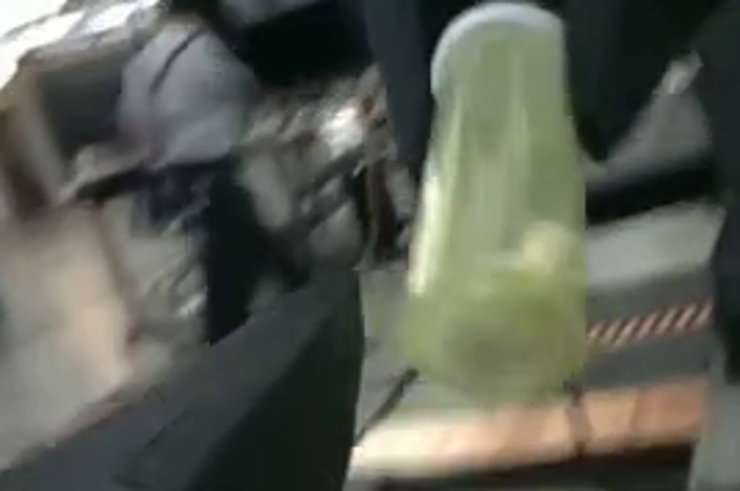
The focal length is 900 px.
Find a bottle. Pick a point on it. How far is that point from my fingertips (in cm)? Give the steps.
Where the fingertips would meet: pixel (565, 313), depth ~ 11.0 cm
Bottle: pixel (503, 233), depth ~ 11.6 cm
Forward = object depth - fingertip depth = 11.6 - 11.0 = 0.6 cm
Right of the fingertips ~ -0.7 cm
Down from the fingertips ~ -0.9 cm
Distance = sqrt(forward**2 + right**2 + down**2) = sqrt(0.6**2 + (-0.7)**2 + (-0.9)**2) = 1.3 cm
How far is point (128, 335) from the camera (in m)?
4.42
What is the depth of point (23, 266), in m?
4.52
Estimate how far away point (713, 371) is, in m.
0.68
